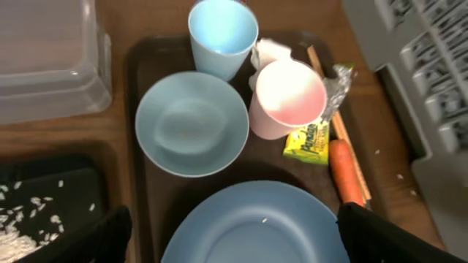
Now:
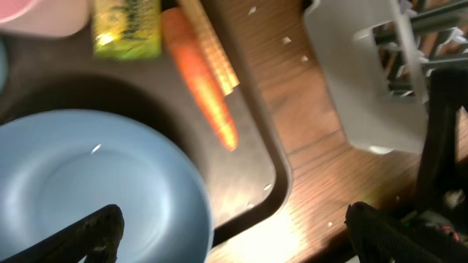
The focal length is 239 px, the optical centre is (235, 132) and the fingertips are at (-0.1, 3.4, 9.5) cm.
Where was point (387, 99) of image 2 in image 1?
out of view
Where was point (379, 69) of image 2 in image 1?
out of view
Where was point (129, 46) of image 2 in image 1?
[306, 154]
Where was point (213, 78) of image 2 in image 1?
[360, 188]
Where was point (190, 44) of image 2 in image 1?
[350, 162]
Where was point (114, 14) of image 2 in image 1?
[299, 134]
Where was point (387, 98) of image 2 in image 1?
out of view
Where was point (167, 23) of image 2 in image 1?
[336, 146]
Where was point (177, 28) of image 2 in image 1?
[343, 151]
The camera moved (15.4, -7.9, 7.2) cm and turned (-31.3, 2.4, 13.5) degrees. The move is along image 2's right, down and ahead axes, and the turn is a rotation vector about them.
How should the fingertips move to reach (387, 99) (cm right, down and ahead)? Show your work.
Match in image 1: out of view, so can't triangulate
Estimated depth ≈ 19.3 cm
Right of the camera = (x - centre x) · depth / focal length = (387 - 235) · 19.3 / 239 = 12.3 cm
Down from the camera = (y - centre y) · depth / focal length = (99 - 132) · 19.3 / 239 = -2.7 cm
Offset = (right, down, depth) - fingertips = (12.3, -2.7, 19.3) - (-0.1, 3.4, 9.5) = (12.4, -6.1, 9.8) cm
If I closed now, would that point be between the fingertips? no
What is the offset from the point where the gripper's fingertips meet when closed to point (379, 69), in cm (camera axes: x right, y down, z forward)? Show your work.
Match in image 1: out of view, so can't triangulate
Estimated depth ≈ 18.9 cm
Right of the camera ≈ 11.5 cm
Down from the camera ≈ -5.1 cm
Offset = (right, down, depth) - fingertips = (11.5, -5.1, 18.9) - (-0.1, 3.4, 9.5) = (11.6, -8.5, 9.4) cm
If I closed now, would that point be between the fingertips? no
